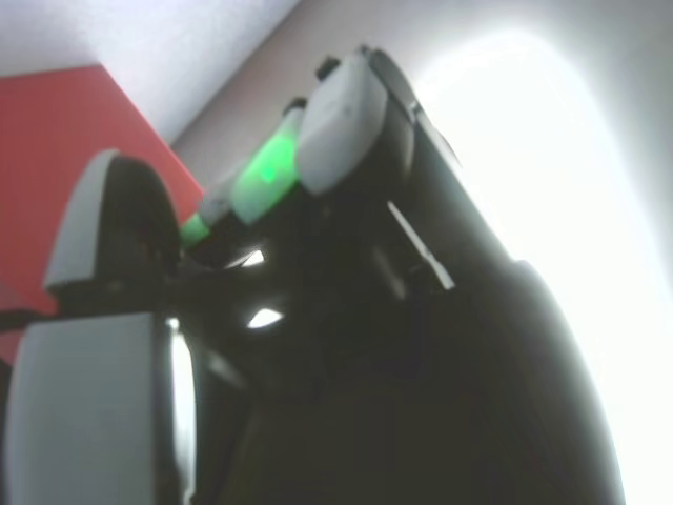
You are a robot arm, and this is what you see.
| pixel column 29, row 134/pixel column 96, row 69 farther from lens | pixel column 96, row 69 |
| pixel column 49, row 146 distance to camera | 14.5 cm |
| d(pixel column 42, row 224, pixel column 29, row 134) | 4.3 cm |
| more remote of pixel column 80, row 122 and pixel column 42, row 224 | pixel column 80, row 122 |
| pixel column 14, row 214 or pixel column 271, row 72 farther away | pixel column 271, row 72 |
